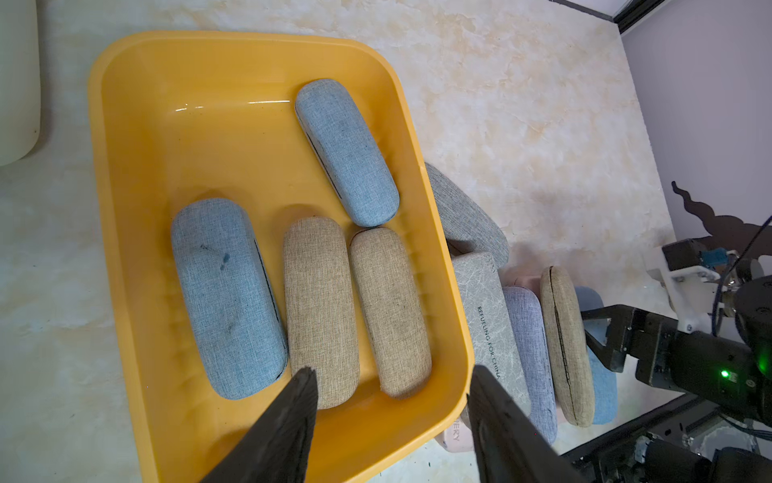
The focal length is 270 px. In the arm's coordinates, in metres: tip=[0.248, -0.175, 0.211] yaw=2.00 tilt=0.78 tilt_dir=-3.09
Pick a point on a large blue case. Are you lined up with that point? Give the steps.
Large blue case: pixel (226, 296)
Spot straight below the gripper: (327, 337)
Gap right in the image ~ -0.082 m
Gap up in the image ~ 0.032 m
Image right, in the arm's axes = (cos(yaw), sin(yaw)) = (cos(2.00), sin(2.00)) = (-0.416, 0.909)
Image up, in the arm's axes = (-sin(yaw), cos(yaw)) = (-0.909, -0.416)
Move = gap right * image right + gap up * image up = -0.082 * (-0.416, 0.909) + 0.032 * (-0.909, -0.416) = (0.005, -0.088) m
New position = tip + move = (0.248, -0.175) + (0.005, -0.088) = (0.253, -0.263) m
Distance to move = sqrt(0.005**2 + (-0.088)**2) = 0.088 m
Lined up (within 0.02 m)? 0.088 >= 0.02, so no
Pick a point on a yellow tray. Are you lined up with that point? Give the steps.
Yellow tray: pixel (126, 251)
Spot straight below the gripper: (327, 337)
Gap right in the image ~ -0.141 m
Gap up in the image ~ 0.059 m
Image right, in the arm's axes = (cos(yaw), sin(yaw)) = (cos(2.00), sin(2.00)) = (-0.416, 0.909)
Image up, in the arm's axes = (-sin(yaw), cos(yaw)) = (-0.909, -0.416)
Move = gap right * image right + gap up * image up = -0.141 * (-0.416, 0.909) + 0.059 * (-0.909, -0.416) = (0.005, -0.153) m
New position = tip + move = (0.248, -0.175) + (0.005, -0.153) = (0.253, -0.328) m
Distance to move = sqrt(0.005**2 + (-0.153)**2) = 0.153 m
Lined up (within 0.02 m)? 0.153 >= 0.02, so no
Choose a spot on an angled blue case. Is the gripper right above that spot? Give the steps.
Angled blue case: pixel (346, 152)
Spot straight below the gripper: (327, 337)
Gap right in the image ~ 0.009 m
Gap up in the image ~ 0.166 m
Image right, in the arm's axes = (cos(yaw), sin(yaw)) = (cos(2.00), sin(2.00)) = (-0.416, 0.909)
Image up, in the arm's axes = (-sin(yaw), cos(yaw)) = (-0.909, -0.416)
Move = gap right * image right + gap up * image up = 0.009 * (-0.416, 0.909) + 0.166 * (-0.909, -0.416) = (-0.155, -0.061) m
New position = tip + move = (0.248, -0.175) + (-0.155, -0.061) = (0.093, -0.236) m
Distance to move = sqrt((-0.155)**2 + (-0.061)**2) = 0.167 m
Lined up (within 0.02 m)? 0.167 >= 0.02, so no
